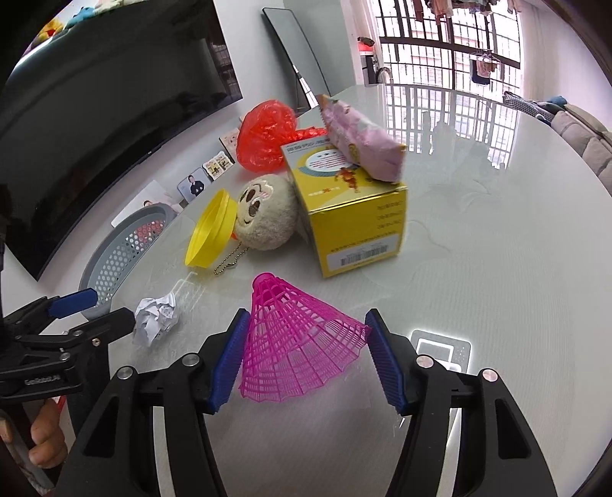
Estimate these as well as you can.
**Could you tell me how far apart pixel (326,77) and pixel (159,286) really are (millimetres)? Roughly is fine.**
2280 millimetres

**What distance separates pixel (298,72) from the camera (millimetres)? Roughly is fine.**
1433 millimetres

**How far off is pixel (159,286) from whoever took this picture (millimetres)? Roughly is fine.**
209 millimetres

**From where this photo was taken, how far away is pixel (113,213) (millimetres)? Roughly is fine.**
742 millimetres

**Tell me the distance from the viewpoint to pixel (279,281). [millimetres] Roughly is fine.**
126 millimetres

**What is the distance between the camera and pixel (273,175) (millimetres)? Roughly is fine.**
187 millimetres

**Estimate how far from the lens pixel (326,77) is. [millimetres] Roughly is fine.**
1674 millimetres

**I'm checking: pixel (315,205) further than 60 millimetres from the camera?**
yes

